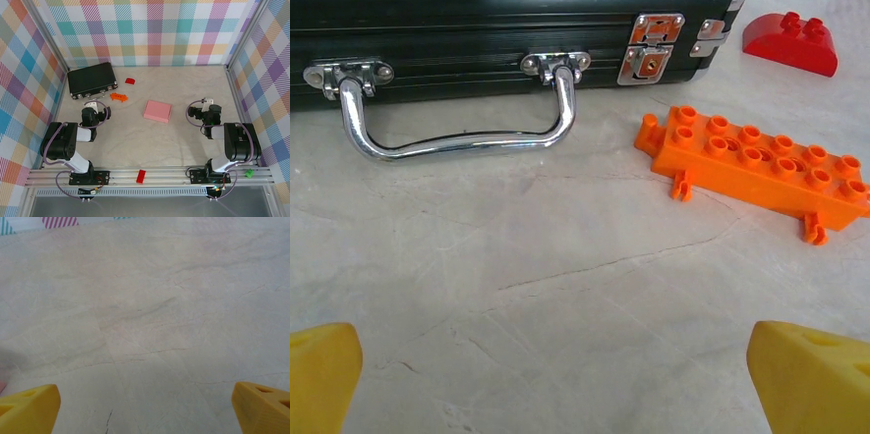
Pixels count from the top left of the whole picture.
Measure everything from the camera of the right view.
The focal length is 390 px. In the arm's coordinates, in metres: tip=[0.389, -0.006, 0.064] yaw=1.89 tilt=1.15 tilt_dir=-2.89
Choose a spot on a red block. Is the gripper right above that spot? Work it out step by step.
Red block: at (791, 44)
Spot straight below the gripper: (533, 392)
Gap right in the image: about 0.173 m
Gap up in the image: about 0.218 m
Image right, in the arm's axes = (cos(yaw), sin(yaw)) = (cos(1.89), sin(1.89)) = (-0.314, 0.949)
Image up, in the arm's axes = (-sin(yaw), cos(yaw)) = (-0.949, -0.314)
Move = gap right * image right + gap up * image up = 0.173 * (-0.314, 0.949) + 0.218 * (-0.949, -0.314) = (-0.261, 0.096) m
Goal = tip + move = (0.389, -0.006) + (-0.261, 0.096) = (0.128, 0.090) m
Distance to move = sqrt((-0.261)^2 + 0.096^2) = 0.278 m
Lined up (within 0.02 m)? 0.278 >= 0.02, so no
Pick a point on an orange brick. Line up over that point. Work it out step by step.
Orange brick: at (757, 163)
Spot straight below the gripper: (533, 392)
Gap right in the image: about 0.100 m
Gap up in the image: about 0.093 m
Image right, in the arm's axes = (cos(yaw), sin(yaw)) = (cos(1.89), sin(1.89)) = (-0.314, 0.949)
Image up, in the arm's axes = (-sin(yaw), cos(yaw)) = (-0.949, -0.314)
Move = gap right * image right + gap up * image up = 0.100 * (-0.314, 0.949) + 0.093 * (-0.949, -0.314) = (-0.120, 0.066) m
Goal = tip + move = (0.389, -0.006) + (-0.120, 0.066) = (0.269, 0.060) m
Distance to move = sqrt((-0.120)^2 + 0.066^2) = 0.137 m
Already lined up (within 0.02 m)? 0.137 >= 0.02, so no
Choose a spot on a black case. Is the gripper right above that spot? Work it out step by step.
Black case: at (487, 22)
Spot straight below the gripper: (533, 392)
Gap right in the image: about -0.028 m
Gap up in the image: about 0.132 m
Image right, in the arm's axes = (cos(yaw), sin(yaw)) = (cos(1.89), sin(1.89)) = (-0.314, 0.949)
Image up, in the arm's axes = (-sin(yaw), cos(yaw)) = (-0.949, -0.314)
Move = gap right * image right + gap up * image up = -0.028 * (-0.314, 0.949) + 0.132 * (-0.949, -0.314) = (-0.116, -0.068) m
Goal = tip + move = (0.389, -0.006) + (-0.116, -0.068) = (0.273, -0.074) m
Distance to move = sqrt((-0.116)^2 + (-0.068)^2) = 0.134 m
Lined up (within 0.02 m)? 0.134 >= 0.02, so no
